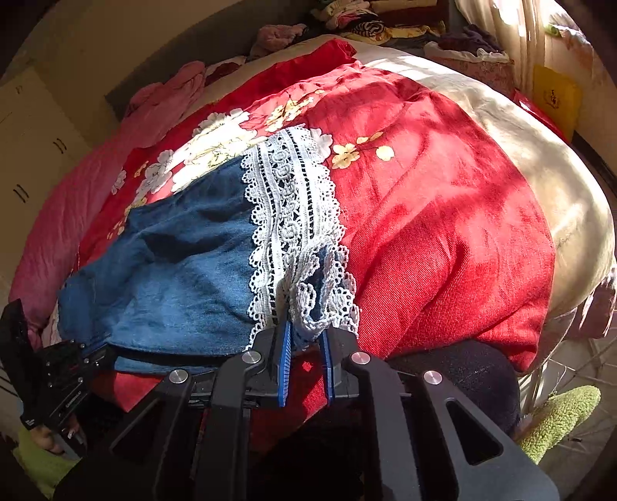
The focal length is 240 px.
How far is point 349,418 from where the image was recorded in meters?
0.110

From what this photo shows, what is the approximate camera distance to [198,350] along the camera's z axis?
153 millimetres

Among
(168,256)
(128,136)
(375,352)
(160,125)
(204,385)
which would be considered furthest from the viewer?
(160,125)

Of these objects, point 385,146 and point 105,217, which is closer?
point 385,146

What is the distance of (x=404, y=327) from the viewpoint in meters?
0.109

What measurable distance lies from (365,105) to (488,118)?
163 mm

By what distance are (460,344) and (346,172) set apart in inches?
5.96

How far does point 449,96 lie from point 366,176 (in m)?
0.224

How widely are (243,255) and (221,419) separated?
0.137 meters

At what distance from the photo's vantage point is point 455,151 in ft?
0.570

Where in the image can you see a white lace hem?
(292, 215)

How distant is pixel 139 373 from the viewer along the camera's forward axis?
177mm

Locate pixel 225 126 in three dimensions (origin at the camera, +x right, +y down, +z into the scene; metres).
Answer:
(-0.155, -0.247, 0.392)

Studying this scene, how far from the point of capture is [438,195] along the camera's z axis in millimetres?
143

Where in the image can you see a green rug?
[558, 416]

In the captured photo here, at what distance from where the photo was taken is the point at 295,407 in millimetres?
122

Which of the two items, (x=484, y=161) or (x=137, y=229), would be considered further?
(x=137, y=229)

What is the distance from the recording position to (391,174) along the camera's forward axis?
0.563ft

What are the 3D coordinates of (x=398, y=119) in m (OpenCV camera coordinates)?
(0.093, -0.136, 0.199)
